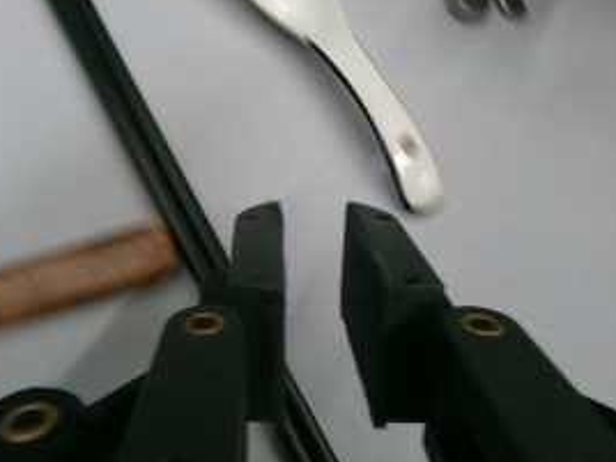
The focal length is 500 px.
(1) Is distance camera to pixel <293, 336> smaller than 6.4 centimeters? Reply YES or NO.
Solution: NO
(2) Compute the depth of the white spoon at <334, 31> in camera coordinates. Answer in a sentence.
Solution: It's about 16.9 centimeters away.
(3) Of the black chopsticks at <116, 111> and pixel <522, 3>, which one is farther from the camera? Answer in a sentence.
Solution: Pixel <522, 3> sits farther back.
(4) Say whether pixel <210, 329> sits closer to the lens than pixel <532, 196> does. Reply YES or NO.
Solution: YES
(5) For pixel <320, 286> and pixel <256, 313>, which is farther from the camera? Answer in a sentence.
Solution: That would be pixel <320, 286>.
(6) How far is pixel <210, 329> located from the white spoon at <334, 31>? Answer in a sentence.
Solution: My estimate is 13.2 centimeters.
(7) Depth reading at pixel <256, 309>? Tell me briefly.
Solution: 7.6 centimeters from the camera.
(8) Taking depth into account, what's the distance between the black chopsticks at <116, 111> and pixel <256, 313>? Tell me briefly.
Solution: Straight line: 9.9 centimeters.
